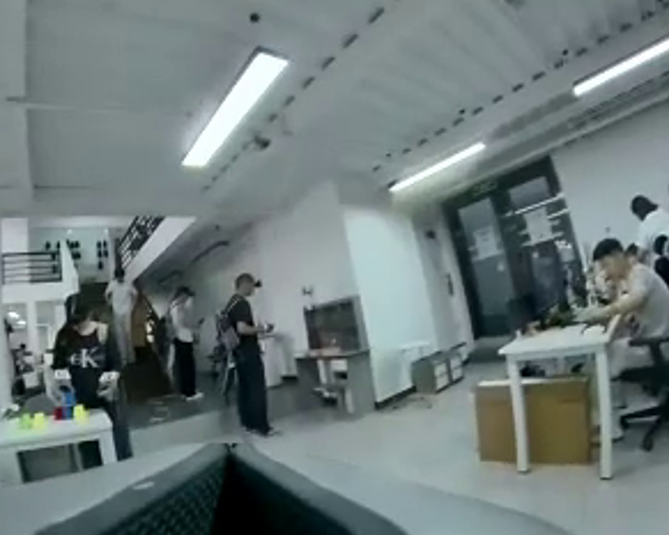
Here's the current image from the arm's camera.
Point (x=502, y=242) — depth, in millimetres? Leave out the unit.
5265
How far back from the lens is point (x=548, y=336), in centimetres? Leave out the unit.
210
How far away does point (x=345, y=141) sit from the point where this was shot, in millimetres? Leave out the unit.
3671
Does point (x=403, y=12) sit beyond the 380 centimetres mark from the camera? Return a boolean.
False
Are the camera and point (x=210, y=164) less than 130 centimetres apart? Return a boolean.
False
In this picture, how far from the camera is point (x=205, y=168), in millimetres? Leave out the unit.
3406
